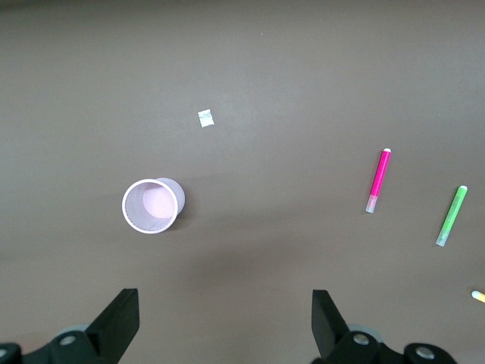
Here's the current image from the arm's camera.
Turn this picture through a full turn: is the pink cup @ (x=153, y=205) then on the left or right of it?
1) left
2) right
1
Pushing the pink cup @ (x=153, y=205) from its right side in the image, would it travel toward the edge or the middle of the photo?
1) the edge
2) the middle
1
